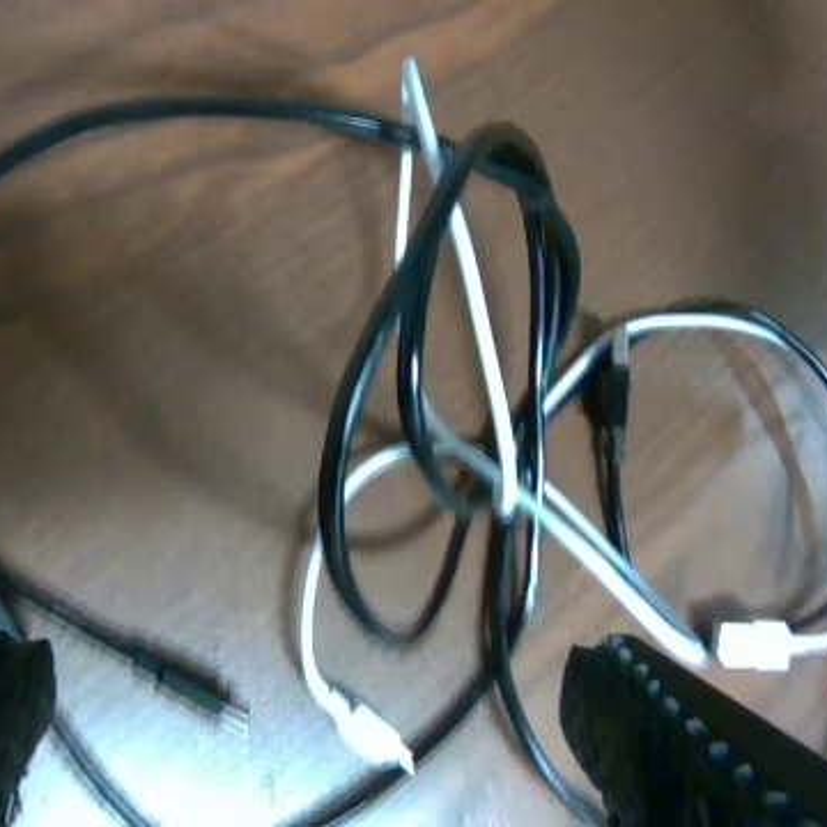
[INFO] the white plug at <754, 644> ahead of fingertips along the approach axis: 13 cm
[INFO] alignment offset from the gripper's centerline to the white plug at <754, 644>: 16 cm to the right / 12 cm down
